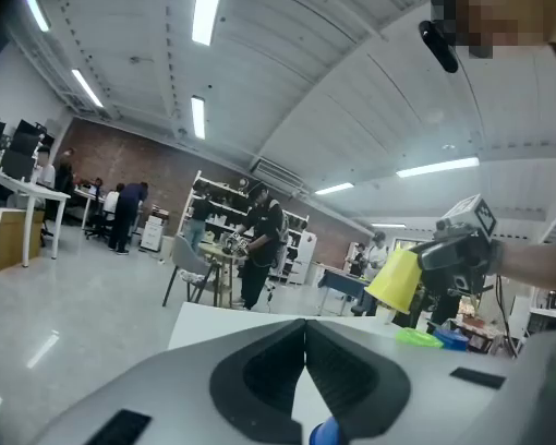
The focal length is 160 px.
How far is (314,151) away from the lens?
3.085 meters

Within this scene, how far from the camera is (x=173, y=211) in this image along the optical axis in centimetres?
385.5

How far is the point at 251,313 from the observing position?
414mm

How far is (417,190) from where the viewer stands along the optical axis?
2776mm

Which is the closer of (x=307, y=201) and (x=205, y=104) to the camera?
(x=205, y=104)

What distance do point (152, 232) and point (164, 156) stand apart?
196.9cm

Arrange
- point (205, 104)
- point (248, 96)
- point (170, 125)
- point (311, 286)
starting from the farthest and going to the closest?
point (311, 286)
point (170, 125)
point (205, 104)
point (248, 96)

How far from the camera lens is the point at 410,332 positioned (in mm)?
113

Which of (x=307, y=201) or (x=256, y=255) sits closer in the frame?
(x=256, y=255)

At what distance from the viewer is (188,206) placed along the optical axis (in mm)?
3552

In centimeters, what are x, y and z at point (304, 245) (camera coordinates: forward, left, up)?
(449.3, -73.6, -65.0)

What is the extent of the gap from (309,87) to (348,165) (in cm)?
178.5

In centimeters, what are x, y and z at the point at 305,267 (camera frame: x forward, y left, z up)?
(447.0, -77.1, -127.7)

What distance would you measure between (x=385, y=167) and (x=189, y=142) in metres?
4.615

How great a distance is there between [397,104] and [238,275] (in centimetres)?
400.9

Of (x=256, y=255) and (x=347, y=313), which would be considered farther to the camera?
(x=347, y=313)

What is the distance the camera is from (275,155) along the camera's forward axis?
3729 millimetres

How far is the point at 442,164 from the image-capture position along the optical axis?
1483 mm

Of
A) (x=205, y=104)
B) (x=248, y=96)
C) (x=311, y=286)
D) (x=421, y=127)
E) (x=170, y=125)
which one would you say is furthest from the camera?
(x=311, y=286)

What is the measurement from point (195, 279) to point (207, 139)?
357.1cm

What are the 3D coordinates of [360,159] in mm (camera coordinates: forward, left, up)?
(2795, -1505, 1218)

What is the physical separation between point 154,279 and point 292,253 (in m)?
3.200

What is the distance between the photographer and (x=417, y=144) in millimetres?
1818
